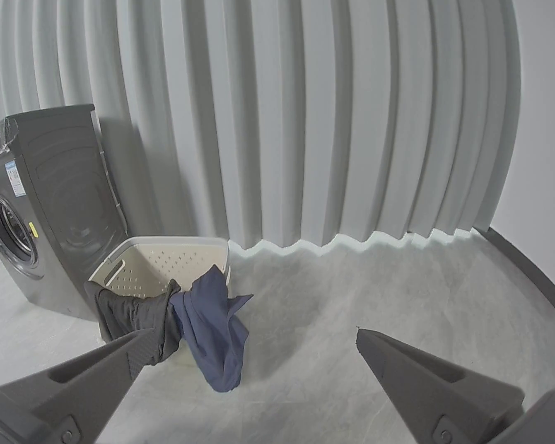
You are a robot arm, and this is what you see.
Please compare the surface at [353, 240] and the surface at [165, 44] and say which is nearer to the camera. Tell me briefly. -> the surface at [165, 44]
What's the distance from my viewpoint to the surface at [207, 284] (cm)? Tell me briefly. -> Approximately 43.4 cm.
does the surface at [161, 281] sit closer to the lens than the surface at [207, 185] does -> Yes
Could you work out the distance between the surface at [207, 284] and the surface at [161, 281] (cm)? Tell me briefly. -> Roughly 41.0 cm in a straight line.
